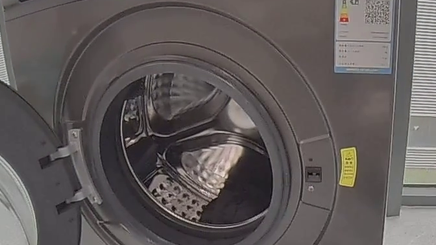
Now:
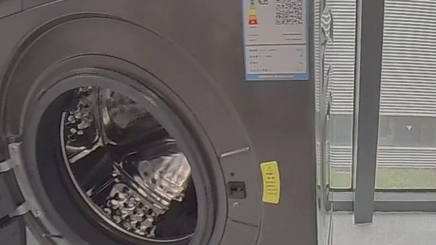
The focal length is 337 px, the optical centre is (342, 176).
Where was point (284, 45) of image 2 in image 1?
[371, 41]
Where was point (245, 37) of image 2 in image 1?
[336, 33]
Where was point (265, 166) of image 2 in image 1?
[345, 152]
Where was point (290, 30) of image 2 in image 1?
[377, 29]
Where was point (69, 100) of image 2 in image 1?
[137, 88]
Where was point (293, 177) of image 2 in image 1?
[368, 163]
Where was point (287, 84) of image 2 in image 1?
[371, 77]
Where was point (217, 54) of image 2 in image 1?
[306, 47]
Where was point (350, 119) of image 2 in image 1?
hidden
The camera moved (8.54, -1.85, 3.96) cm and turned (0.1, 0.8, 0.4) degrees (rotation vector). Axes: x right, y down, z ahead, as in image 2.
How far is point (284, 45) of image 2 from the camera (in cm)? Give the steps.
Same point in image 1: (371, 41)
Lens distortion: too large to triangulate
Estimated depth ≈ 32.8 cm
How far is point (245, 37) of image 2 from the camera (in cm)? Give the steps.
Same point in image 1: (336, 33)
Lens distortion: too large to triangulate
Estimated depth ≈ 32.4 cm
